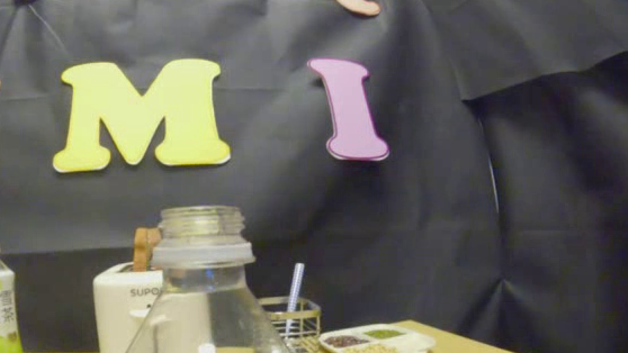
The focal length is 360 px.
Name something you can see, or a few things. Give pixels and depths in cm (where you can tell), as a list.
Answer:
- white divided dish [378, 344]: 49.4 cm
- wire holder [294, 320]
- white appliance [122, 315]: 28.3 cm

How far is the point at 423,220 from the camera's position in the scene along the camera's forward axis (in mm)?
852

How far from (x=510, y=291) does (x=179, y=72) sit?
1.045m

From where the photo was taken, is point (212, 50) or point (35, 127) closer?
point (35, 127)

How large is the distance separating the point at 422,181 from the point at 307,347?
59.3cm

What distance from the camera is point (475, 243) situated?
2.959ft

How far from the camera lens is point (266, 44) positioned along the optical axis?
2.710 ft

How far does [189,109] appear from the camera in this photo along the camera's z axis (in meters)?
0.690

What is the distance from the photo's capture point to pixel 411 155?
2.926 feet

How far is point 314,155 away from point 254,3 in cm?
51.7

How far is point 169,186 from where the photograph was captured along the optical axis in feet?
2.041

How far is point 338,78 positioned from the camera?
2.845ft

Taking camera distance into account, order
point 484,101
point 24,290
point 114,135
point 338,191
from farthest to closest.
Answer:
point 484,101 > point 338,191 > point 114,135 > point 24,290

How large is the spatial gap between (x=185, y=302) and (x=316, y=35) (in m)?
0.930

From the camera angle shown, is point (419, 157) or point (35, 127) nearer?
point (35, 127)

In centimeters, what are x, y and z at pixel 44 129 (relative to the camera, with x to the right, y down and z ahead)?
(-48.7, -13.7, 54.9)

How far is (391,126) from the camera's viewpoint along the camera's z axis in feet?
2.922

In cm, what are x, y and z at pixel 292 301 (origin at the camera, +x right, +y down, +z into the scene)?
(-2.6, 19.9, 47.9)
